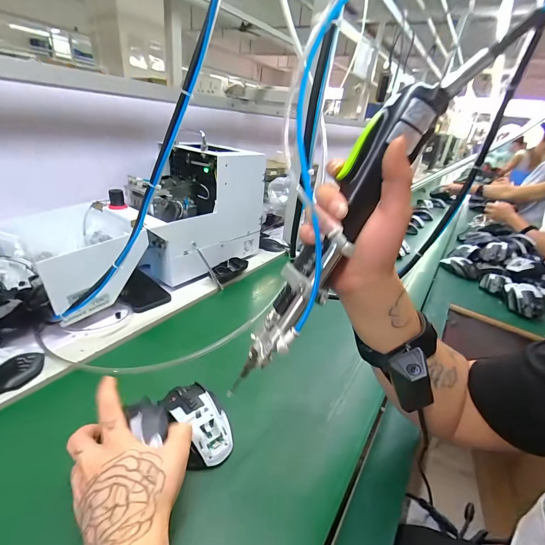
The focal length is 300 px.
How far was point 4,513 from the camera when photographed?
13.53 inches

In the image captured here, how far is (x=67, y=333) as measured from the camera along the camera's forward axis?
1.633 ft

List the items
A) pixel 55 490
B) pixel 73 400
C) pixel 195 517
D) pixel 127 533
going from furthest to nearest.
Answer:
pixel 73 400 → pixel 55 490 → pixel 195 517 → pixel 127 533

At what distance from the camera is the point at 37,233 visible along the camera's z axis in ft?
1.864

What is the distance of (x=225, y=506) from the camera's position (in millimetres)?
341

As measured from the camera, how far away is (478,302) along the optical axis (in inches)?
29.98

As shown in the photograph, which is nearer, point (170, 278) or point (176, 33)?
point (170, 278)

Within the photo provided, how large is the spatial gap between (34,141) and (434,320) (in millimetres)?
882

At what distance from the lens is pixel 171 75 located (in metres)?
1.325

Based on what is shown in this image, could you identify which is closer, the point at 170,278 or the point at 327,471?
the point at 327,471

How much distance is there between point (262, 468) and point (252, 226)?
1.810ft

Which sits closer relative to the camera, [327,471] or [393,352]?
[393,352]

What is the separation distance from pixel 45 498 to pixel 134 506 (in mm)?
242

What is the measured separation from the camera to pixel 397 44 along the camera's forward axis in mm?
1761

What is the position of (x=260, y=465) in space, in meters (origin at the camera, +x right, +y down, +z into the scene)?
(-0.015, 0.256, 0.392)

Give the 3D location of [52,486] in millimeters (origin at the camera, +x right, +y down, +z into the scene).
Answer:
(-284, 277, 383)

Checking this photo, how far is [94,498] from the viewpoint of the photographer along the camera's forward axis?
0.241 metres

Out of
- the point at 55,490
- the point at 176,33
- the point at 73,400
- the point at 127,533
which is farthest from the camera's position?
the point at 176,33

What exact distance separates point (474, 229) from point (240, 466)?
4.084 feet

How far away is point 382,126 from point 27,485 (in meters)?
0.569

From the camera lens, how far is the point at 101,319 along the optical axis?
538 mm

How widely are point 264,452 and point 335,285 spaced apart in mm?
278

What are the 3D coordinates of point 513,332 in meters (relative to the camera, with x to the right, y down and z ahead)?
(0.565, 0.140, 0.693)
